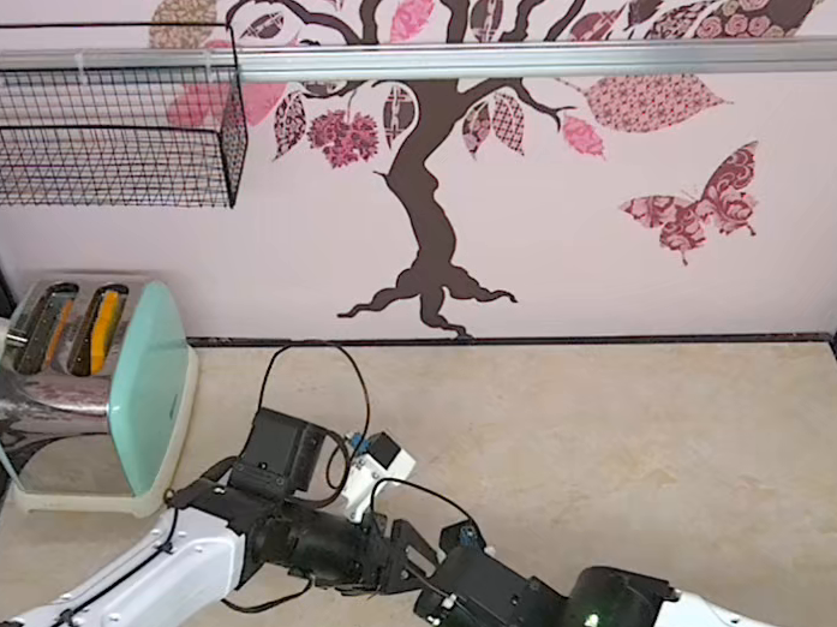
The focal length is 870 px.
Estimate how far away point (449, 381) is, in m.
1.195
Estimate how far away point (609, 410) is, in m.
1.162
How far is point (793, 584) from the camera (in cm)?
100.1
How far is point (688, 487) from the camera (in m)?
1.084
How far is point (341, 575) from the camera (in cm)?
76.2
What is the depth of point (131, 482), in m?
1.007
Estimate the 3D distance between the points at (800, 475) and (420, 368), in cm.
51.0
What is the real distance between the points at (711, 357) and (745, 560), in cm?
32.4
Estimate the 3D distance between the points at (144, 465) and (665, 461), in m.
0.639
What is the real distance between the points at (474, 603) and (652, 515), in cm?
54.7
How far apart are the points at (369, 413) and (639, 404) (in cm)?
53.9
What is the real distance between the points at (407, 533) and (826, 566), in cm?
54.9
